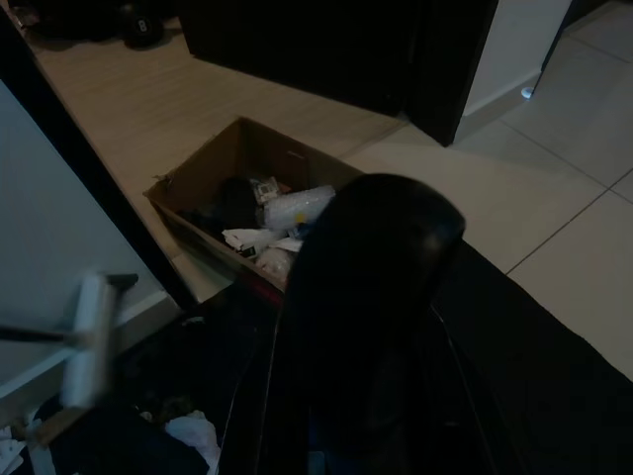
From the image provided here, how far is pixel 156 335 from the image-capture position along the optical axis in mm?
794

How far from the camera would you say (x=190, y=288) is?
86.0 cm

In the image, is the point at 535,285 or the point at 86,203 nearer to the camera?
the point at 86,203

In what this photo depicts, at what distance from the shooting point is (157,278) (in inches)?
28.41

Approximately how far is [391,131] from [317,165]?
1.187ft

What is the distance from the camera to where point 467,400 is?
0.213 feet

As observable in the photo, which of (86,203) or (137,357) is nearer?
(86,203)

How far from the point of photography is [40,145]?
0.455 meters

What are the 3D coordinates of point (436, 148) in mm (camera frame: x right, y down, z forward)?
(326, -229, 1060)

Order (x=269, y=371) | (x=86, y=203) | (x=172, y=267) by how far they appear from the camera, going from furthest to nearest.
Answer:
(x=172, y=267)
(x=86, y=203)
(x=269, y=371)

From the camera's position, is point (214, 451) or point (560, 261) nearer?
point (214, 451)

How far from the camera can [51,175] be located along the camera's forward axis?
487 mm

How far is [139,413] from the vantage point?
0.708m

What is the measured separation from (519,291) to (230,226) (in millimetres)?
613

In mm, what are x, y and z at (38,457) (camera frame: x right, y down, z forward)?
(-473, 381, 691)

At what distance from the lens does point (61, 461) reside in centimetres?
68.2

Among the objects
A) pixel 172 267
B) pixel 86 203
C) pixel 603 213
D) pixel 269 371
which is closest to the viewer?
pixel 269 371

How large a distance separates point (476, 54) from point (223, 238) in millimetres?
682

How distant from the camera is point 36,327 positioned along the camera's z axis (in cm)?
63.3

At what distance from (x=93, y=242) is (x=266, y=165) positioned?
470 millimetres

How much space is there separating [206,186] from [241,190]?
0.081 meters

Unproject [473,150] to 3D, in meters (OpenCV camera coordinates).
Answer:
(0.418, -0.221, 1.046)

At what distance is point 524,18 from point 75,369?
110.1cm
